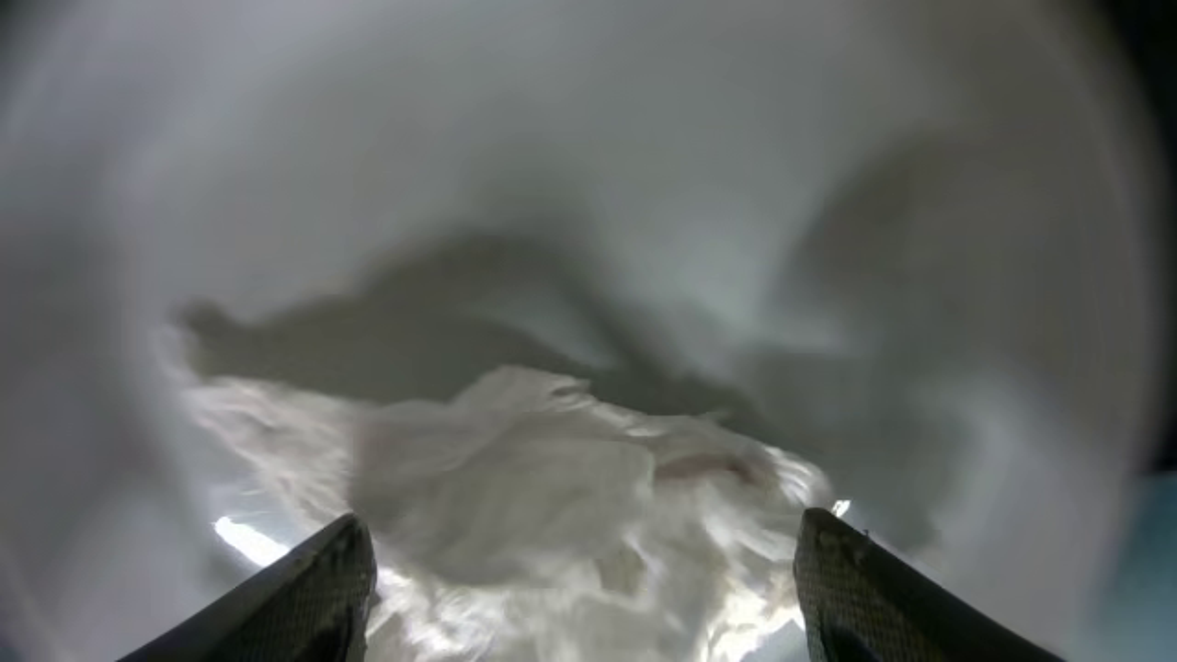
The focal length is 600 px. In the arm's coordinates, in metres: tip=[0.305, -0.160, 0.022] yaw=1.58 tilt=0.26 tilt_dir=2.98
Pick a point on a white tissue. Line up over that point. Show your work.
White tissue: pixel (550, 482)
Where the gripper would land: (579, 489)
Gap right in the image ≈ -0.005 m
Gap up in the image ≈ 0.001 m
Image right, in the arm's axes = (cos(yaw), sin(yaw)) = (cos(1.58), sin(1.58)) = (-0.009, 1.000)
Image up, in the arm's axes = (-sin(yaw), cos(yaw)) = (-1.000, -0.009)
Move = gap right * image right + gap up * image up = -0.005 * (-0.009, 1.000) + 0.001 * (-1.000, -0.009) = (-0.001, -0.005) m
New position = tip + move = (0.305, -0.160) + (-0.001, -0.005) = (0.304, -0.165) m
Length of the move = sqrt((-0.001)^2 + (-0.005)^2) = 0.005 m
Lined up already (within 0.02 m)? 0.005 < 0.02, so yes
